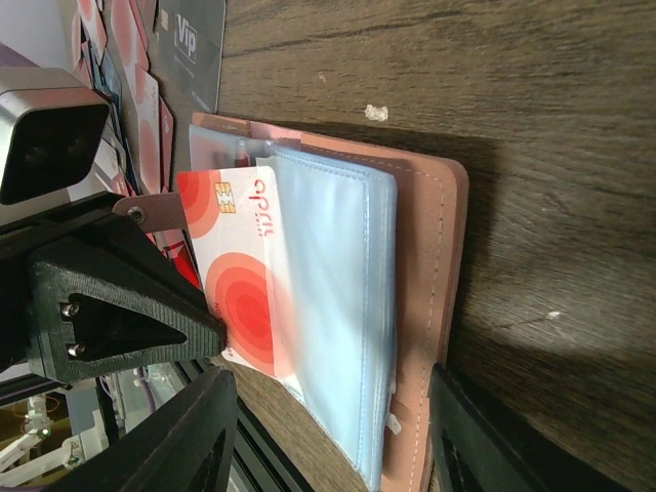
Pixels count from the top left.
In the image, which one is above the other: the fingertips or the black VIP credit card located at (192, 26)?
The black VIP credit card located at (192, 26)
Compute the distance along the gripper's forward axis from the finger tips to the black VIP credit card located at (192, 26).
About 5.5in
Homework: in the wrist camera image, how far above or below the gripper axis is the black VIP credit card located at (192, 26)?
Up: 3.4in
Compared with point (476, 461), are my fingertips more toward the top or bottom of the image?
Top
